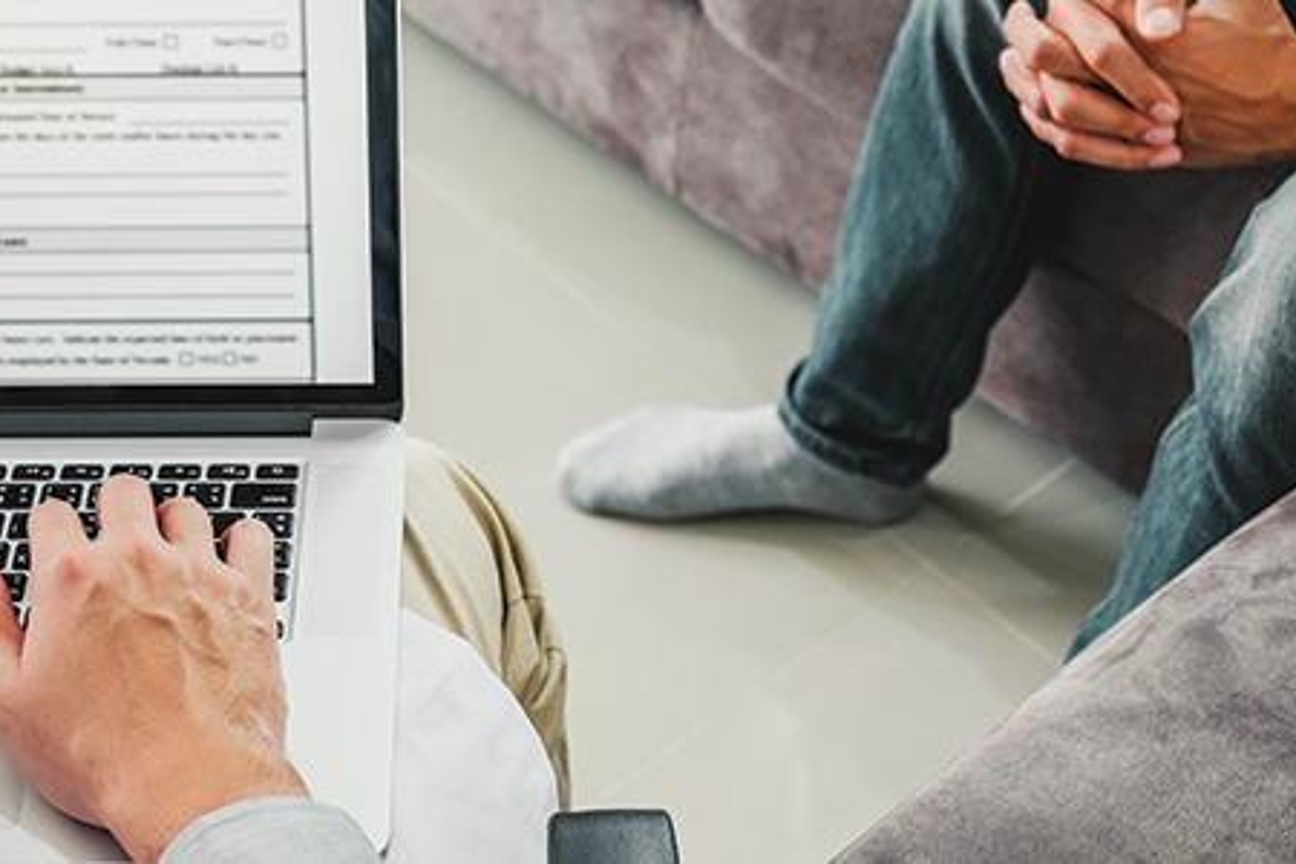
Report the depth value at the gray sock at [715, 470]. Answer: It's 1.398 m away.
